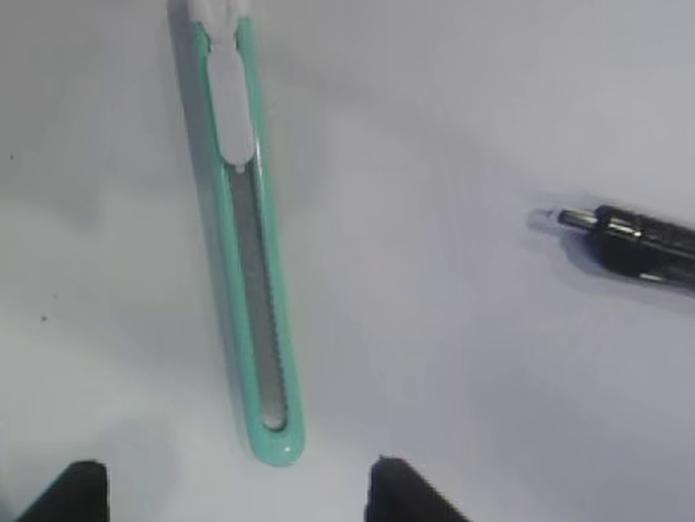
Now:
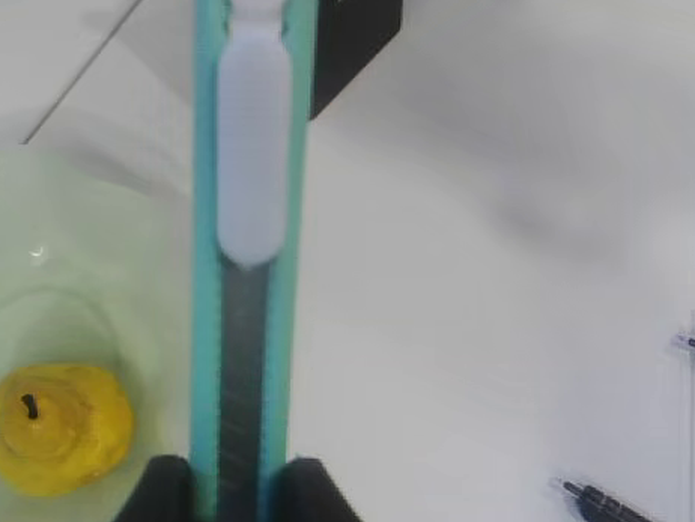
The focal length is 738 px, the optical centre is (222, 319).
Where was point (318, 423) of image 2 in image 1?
[100, 238]
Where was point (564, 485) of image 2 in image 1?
[559, 218]
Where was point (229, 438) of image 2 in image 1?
moved
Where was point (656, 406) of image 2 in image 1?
[691, 26]
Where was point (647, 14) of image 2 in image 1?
out of view
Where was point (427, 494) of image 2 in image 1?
[325, 306]
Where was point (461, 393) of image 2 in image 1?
[341, 104]
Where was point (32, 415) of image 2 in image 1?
out of view
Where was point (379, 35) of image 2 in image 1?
out of view
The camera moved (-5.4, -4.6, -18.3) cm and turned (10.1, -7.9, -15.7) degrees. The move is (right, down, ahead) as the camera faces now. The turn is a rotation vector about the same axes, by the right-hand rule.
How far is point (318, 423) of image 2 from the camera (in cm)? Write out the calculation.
Match in image 1: (100, 238)
Lens distortion: small
With the camera's turn undone = (100, 238) rotated by (-10.1, 7.9, 15.7) degrees = (211, 352)
Parallax in x = 211 - 318 = -107 px
Pixels from centre = 211 - 222 = -11 px
Depth = (focal length * move right - pixels from centre * move ahead) / parallax = (738 * (-5.4) - (-11) * (-18.3)) / (-107) = (-3985.2 - 201.3) / (-107) = -4186.5 / (-107) = 39.1 cm
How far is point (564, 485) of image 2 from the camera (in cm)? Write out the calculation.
Match in image 1: (559, 218)
Lens distortion: small
With the camera's turn undone = (559, 218) rotated by (-10.1, 7.9, 15.7) degrees = (689, 462)
Parallax in x = 689 - 564 = 125 px
Pixels from centre = 689 - 222 = 467 px
Depth = (focal length * move right - pixels from centre * move ahead) / parallax = (738 * (-5.4) - 467 * (-18.3)) / 125 = (-3985.2 - (-8546.1)) / 125 = 4560.9 / 125 = 36.5 cm
